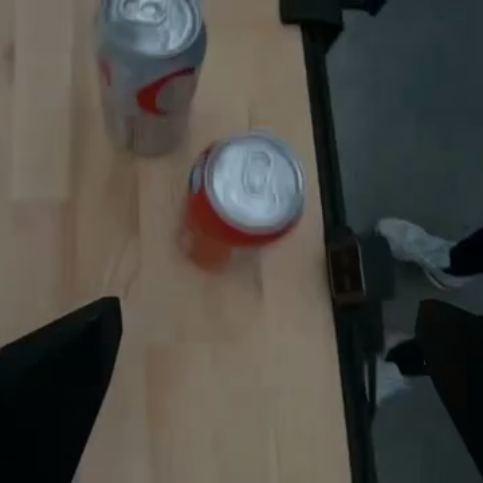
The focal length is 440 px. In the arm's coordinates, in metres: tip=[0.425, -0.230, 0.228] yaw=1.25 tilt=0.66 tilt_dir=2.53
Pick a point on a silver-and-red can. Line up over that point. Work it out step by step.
Silver-and-red can: at (152, 34)
Spot straight below the gripper: (184, 353)
Error right in the image ≈ -0.035 m
Error up in the image ≈ 0.165 m
Image right, in the arm's axes = (cos(yaw), sin(yaw)) = (cos(1.25), sin(1.25)) = (0.315, 0.949)
Image up, in the arm's axes = (-sin(yaw), cos(yaw)) = (-0.949, 0.315)
Move = error right × image right + error up × image up = -0.035 × (0.315, 0.949) + 0.165 × (-0.949, 0.315) = (-0.168, 0.019) m
Goal = tip + move = (0.425, -0.230) + (-0.168, 0.019) = (0.257, -0.211) m
Distance to move = √((-0.168)² + 0.019²) = 0.169 m
Lined up before moving (within 0.02 m)? 0.169 ≥ 0.02, so no
